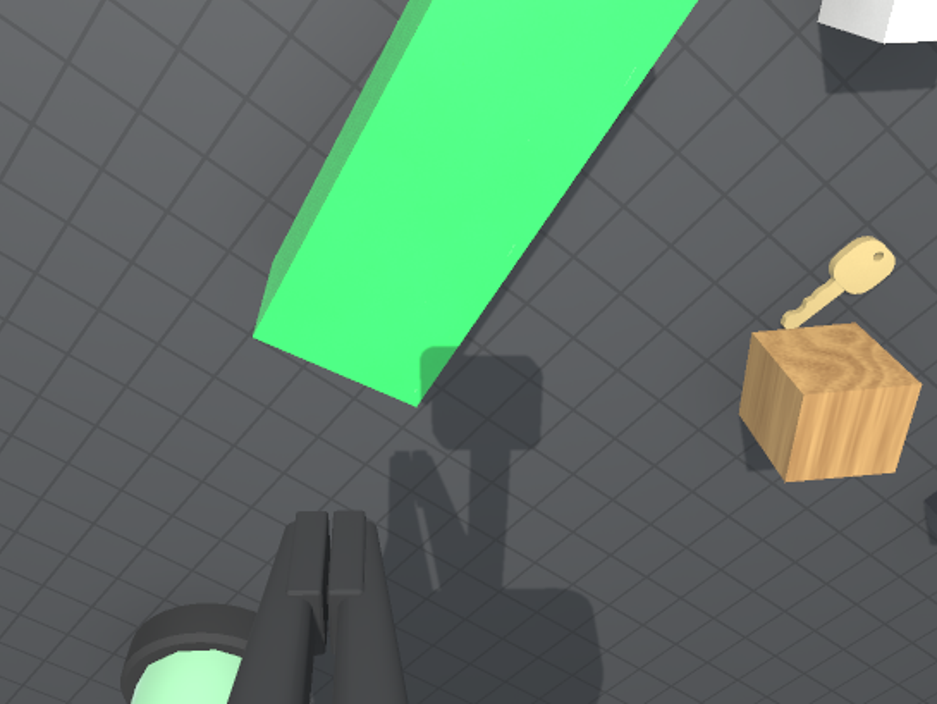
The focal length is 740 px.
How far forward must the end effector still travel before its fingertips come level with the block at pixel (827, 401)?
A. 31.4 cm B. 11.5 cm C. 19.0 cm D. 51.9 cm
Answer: B.
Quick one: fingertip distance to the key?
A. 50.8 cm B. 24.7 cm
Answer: B.
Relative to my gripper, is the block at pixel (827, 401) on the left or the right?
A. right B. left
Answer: A.
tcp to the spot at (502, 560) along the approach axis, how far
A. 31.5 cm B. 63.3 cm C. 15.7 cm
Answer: C.
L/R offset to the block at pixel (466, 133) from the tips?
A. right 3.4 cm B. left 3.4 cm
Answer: A.
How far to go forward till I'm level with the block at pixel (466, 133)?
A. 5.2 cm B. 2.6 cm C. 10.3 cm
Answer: C.
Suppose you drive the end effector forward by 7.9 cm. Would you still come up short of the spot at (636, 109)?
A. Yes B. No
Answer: A.
